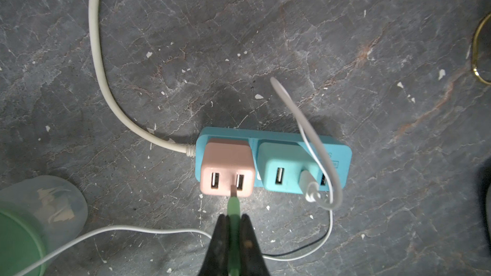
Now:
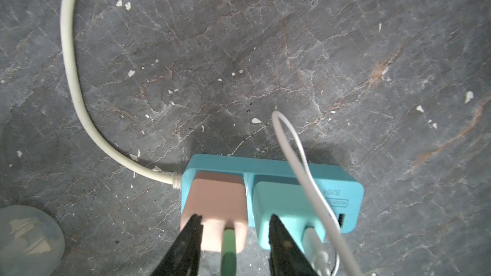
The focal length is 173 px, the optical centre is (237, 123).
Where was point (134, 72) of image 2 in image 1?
[151, 53]
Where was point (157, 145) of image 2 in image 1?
[172, 120]
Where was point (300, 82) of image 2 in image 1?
[297, 62]
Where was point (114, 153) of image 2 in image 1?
[133, 127]
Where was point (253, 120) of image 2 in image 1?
[256, 96]
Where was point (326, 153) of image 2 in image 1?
[320, 125]
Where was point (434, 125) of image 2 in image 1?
[413, 99]
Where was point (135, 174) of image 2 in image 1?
[152, 146]
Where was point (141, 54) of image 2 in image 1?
[158, 37]
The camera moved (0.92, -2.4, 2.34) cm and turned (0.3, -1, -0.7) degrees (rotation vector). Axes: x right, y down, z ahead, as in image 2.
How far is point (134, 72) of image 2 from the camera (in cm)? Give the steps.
In image 1: (151, 53)
Lens distortion: small
Corrected for the turn = (151, 53) rotated by (-0.3, 1, 0.7) degrees = (156, 54)
Parallax in x = 156 − 134 = 22 px
Pixels from centre = 156 − 237 = -81 px
Depth = (focal length × move right − pixels from centre × move ahead) ÷ parallax = (173 × 0.92 − (-81) × 2.34) ÷ 22 = (159.16 − (-189.54)) ÷ 22 = 348.7 ÷ 22 = 15.8 cm
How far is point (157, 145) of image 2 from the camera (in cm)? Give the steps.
In image 1: (172, 120)
Lens distortion: small
Corrected for the turn = (172, 120) rotated by (-0.3, 1, 0.7) degrees = (175, 120)
Parallax in y = 120 − 145 = -25 px
Pixels from centre = 120 − 123 = -3 px
Depth = (focal length × move down − pixels from centre × move ahead) ÷ parallax = (173 × (-2.4) − (-3) × 2.34) ÷ (-25) = (-415.2 − (-7.02)) ÷ (-25) = -408.18 ÷ (-25) = 16.3 cm
